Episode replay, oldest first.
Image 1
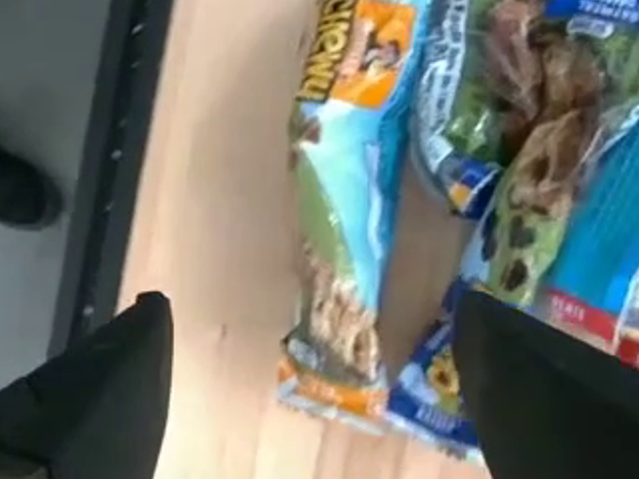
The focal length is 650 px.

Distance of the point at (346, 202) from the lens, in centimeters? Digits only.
17.6
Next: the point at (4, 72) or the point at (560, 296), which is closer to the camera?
point at (560, 296)
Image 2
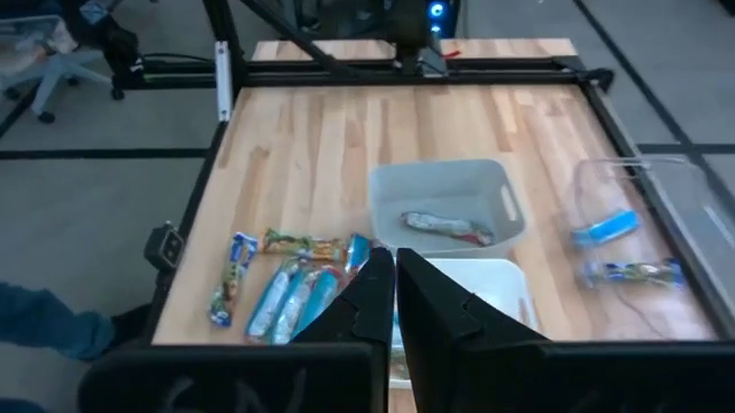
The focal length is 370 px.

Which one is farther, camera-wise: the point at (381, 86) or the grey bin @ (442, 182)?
point at (381, 86)
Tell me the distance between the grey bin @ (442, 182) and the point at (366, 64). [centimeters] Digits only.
38.7
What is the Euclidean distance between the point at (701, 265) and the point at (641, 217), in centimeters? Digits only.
9.9
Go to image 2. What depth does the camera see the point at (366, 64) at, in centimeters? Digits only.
82.2
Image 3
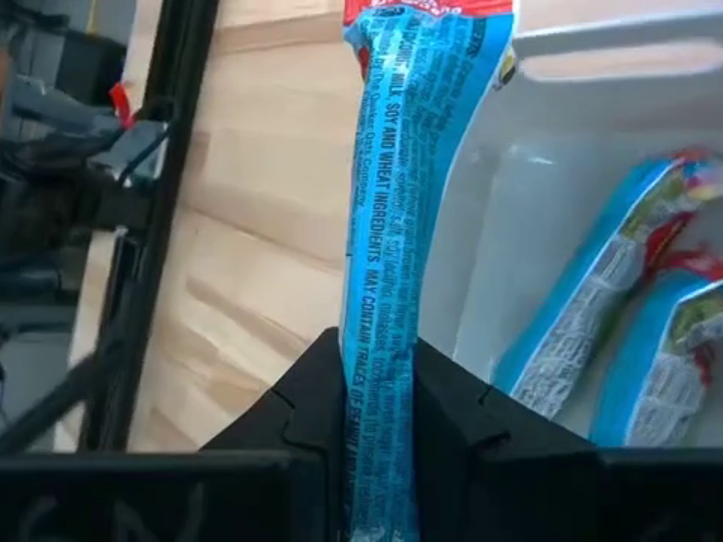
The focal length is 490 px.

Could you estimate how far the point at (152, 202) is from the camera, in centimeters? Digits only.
44.4
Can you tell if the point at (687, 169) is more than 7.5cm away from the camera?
yep
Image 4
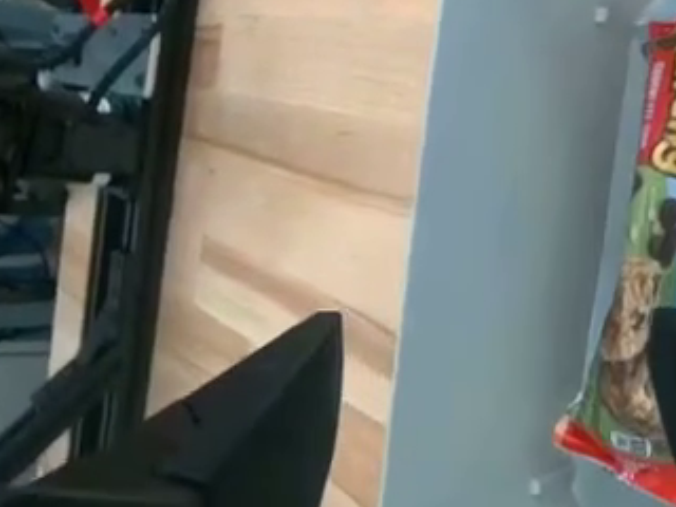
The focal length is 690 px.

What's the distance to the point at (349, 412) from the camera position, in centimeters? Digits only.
32.5
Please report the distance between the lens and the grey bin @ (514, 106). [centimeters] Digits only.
17.6
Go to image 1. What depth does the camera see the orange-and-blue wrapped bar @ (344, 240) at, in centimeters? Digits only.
17.5
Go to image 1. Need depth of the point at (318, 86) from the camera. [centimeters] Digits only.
17.5
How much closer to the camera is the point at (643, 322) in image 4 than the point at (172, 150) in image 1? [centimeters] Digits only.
3.3
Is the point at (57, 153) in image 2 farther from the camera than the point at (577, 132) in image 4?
yep
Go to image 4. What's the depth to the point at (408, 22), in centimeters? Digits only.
29.5
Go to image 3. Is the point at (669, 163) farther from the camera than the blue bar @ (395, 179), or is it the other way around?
point at (669, 163)
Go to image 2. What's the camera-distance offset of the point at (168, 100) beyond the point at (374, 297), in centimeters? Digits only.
206.4
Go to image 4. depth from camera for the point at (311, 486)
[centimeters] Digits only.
9.1
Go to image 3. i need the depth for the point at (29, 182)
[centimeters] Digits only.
35.1
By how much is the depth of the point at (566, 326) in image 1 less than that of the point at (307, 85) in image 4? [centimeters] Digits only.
16.8
